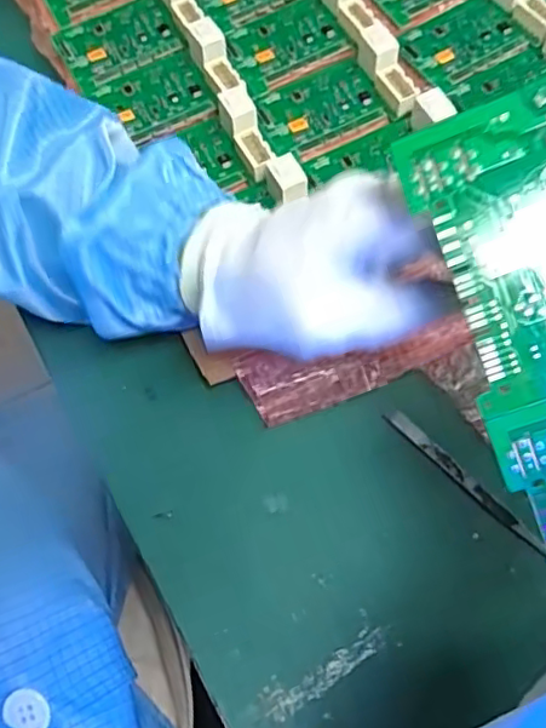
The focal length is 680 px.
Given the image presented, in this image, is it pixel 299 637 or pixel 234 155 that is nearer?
pixel 299 637

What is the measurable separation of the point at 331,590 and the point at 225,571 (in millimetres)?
55

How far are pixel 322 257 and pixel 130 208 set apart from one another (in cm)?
9.1

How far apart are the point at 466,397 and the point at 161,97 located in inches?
10.44

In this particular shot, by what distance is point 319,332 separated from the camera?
28.2cm

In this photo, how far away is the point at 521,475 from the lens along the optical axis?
0.747 ft

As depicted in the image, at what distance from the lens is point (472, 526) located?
357 mm

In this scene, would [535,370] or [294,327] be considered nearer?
[535,370]

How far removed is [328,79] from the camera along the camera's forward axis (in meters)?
0.44

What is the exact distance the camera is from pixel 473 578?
1.145ft

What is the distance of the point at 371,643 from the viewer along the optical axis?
33.9 cm

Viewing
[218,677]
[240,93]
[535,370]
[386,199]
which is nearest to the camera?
[535,370]

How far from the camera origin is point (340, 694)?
1.087 feet

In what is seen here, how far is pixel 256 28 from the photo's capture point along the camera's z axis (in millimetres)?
460

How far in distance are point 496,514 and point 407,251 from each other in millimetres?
173

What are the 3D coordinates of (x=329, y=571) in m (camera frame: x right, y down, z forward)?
(0.030, 0.109, 0.347)

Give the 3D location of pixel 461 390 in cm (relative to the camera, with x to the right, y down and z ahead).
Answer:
(10.7, 1.6, 38.1)

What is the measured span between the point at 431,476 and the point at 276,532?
0.09 metres

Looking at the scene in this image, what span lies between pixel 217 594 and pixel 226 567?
0.01 metres

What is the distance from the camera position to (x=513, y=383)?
22.8cm

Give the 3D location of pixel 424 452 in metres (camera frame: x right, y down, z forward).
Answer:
(0.084, 0.050, 0.371)

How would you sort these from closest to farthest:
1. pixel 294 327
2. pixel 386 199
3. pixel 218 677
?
1. pixel 386 199
2. pixel 294 327
3. pixel 218 677
